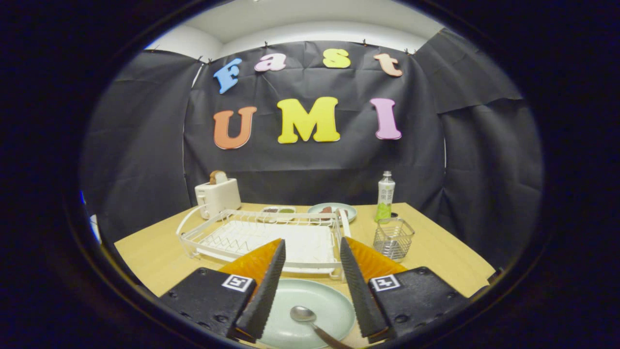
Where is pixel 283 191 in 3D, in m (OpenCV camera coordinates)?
(-0.169, 0.082, 0.846)

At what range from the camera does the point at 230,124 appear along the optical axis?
802 millimetres

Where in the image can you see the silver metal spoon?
(310, 320)

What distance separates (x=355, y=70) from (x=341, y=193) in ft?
3.009

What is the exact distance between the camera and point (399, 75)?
0.713 meters

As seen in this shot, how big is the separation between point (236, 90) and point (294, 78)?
39.4cm

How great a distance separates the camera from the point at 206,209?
49.1cm

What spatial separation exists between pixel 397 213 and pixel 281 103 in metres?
0.885

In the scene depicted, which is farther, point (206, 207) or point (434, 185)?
point (434, 185)

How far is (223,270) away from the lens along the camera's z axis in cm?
7.4

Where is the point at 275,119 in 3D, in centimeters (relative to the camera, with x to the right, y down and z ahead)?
(-22.0, -37.9, 80.4)

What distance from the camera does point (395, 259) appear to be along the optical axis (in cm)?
27.7

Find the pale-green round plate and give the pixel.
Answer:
[333,305]

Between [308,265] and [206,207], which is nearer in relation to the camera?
[308,265]

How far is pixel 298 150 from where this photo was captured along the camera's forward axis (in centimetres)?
82.1

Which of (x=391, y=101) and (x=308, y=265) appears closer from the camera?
(x=308, y=265)

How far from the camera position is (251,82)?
766 mm

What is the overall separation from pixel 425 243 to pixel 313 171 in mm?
651

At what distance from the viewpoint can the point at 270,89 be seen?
780 millimetres
